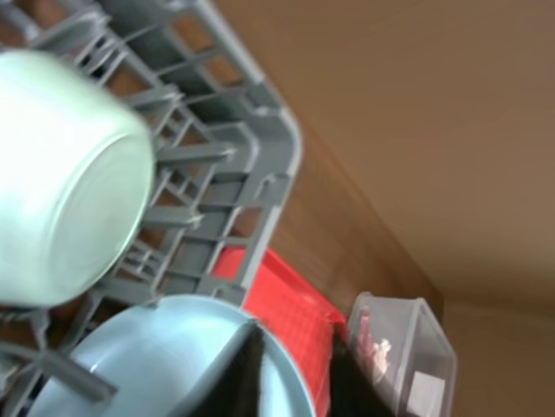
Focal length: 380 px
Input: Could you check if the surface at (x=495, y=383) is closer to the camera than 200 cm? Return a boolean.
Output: true
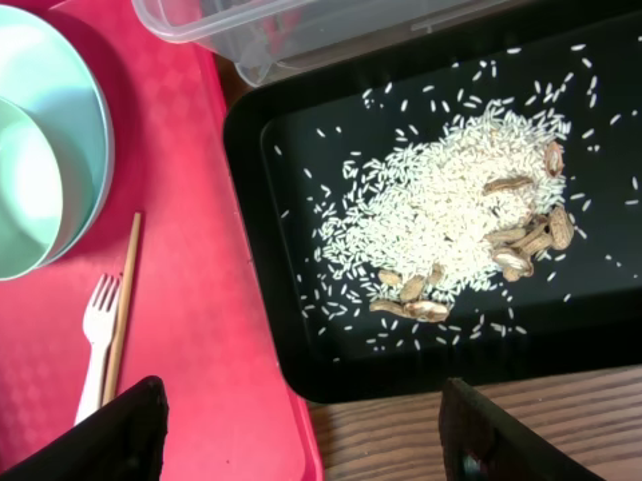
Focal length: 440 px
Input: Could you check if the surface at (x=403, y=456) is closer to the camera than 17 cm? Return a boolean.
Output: false
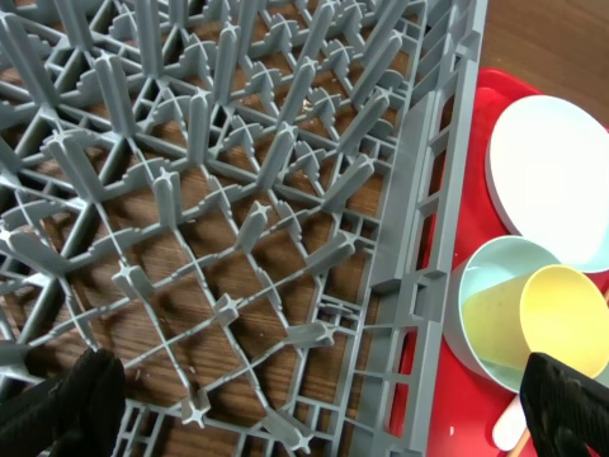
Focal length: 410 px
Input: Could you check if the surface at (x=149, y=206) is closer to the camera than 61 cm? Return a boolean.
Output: true
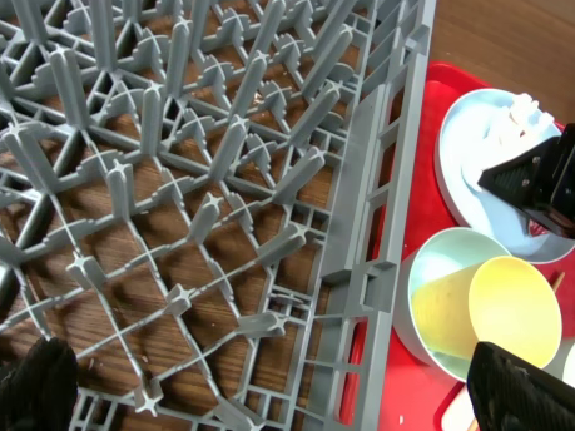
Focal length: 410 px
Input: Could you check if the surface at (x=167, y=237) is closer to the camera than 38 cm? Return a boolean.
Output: true
